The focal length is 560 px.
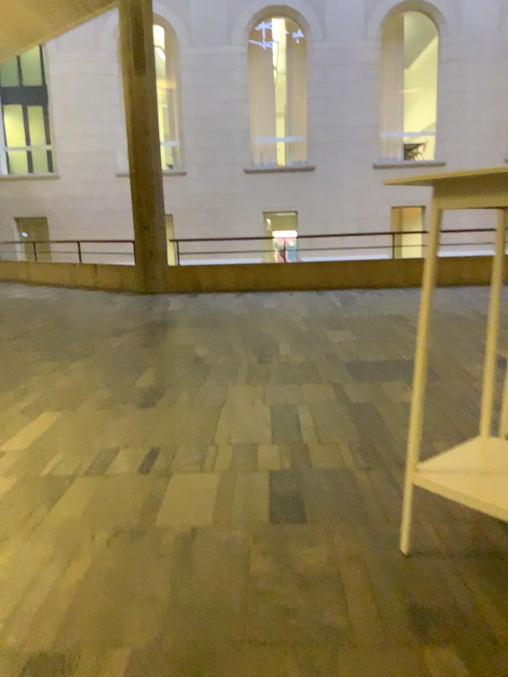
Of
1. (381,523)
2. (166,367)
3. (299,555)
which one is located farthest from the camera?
(166,367)

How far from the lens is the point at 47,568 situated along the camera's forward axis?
5.95 ft

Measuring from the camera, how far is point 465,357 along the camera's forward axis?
414 cm

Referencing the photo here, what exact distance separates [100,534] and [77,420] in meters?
1.33

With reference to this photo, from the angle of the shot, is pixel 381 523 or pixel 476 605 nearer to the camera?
pixel 476 605

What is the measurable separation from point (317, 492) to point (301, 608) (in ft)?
2.34

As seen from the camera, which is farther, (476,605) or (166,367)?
(166,367)

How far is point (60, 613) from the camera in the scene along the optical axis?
1.59 metres

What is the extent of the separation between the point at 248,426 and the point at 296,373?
111 cm

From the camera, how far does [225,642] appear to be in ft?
4.83

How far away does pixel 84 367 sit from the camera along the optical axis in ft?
14.6

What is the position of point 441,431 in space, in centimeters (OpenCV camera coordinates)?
(98, 52, 290)

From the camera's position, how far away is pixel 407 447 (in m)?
1.75

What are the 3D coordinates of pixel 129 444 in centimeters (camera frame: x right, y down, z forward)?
(-62, 57, 284)

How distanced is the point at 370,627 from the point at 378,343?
360cm

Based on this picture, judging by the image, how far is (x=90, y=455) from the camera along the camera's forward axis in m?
2.72

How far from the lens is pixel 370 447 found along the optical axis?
2697 millimetres

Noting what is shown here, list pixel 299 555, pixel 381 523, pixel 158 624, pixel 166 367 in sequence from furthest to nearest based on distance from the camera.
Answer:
pixel 166 367
pixel 381 523
pixel 299 555
pixel 158 624

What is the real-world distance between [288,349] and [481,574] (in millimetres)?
3204

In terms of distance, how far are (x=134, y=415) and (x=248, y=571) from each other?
168 cm

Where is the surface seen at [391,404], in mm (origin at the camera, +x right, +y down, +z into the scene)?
(817, 434, 3305)

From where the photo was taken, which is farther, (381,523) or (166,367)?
(166,367)

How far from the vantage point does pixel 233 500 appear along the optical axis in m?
2.23
